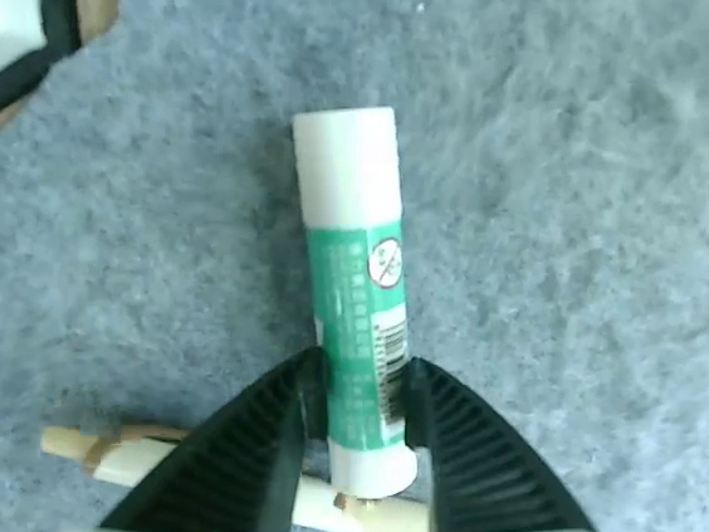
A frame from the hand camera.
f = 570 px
Determine the distance from the spot at pixel (233, 259) to the spot at pixel (666, 467). Give it in centimetres. 12.0 centimetres
Estimate how far from the lens the spot at pixel (233, 259) is. Give it in centimetres. 12.5 centimetres
Is the spot at pixel (331, 188) nearer to the point the photo was taken from than the spot at pixel (666, 467)? Reply YES or NO. YES
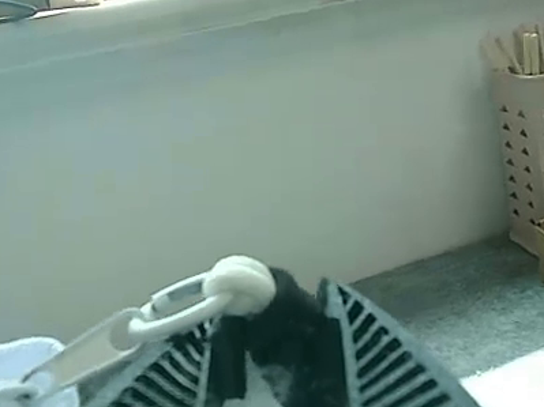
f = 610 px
Determine the distance from the spot at pixel (521, 236) to the spot at pixel (521, 266). Give it in centimetres. 4.5 centimetres
Estimate how far from the lens the spot at pixel (81, 104) is. Give it in centimetres. 48.7 centimetres
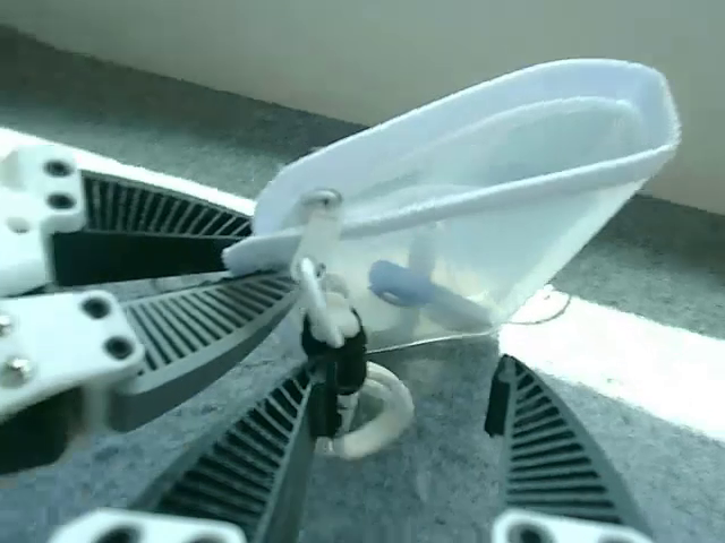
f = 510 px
Determine the distance from the spot at pixel (538, 39) to the spot at pixel (312, 422). Give it in centimetres. 41.4 centimetres
Estimate how far from the lens the spot at pixel (284, 208) is. Give it in centimetres. 13.3 centimetres
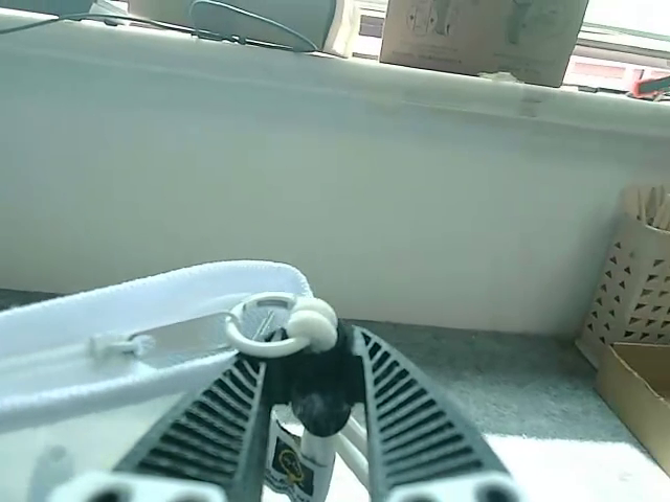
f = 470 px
Determine the distance from the spot at pixel (463, 317) to the spot at pixel (314, 313). Give it in centimetres. 45.2 centimetres
Estimate how far from the lens the spot at pixel (205, 186) is. Give it in centimetres. 45.7 centimetres
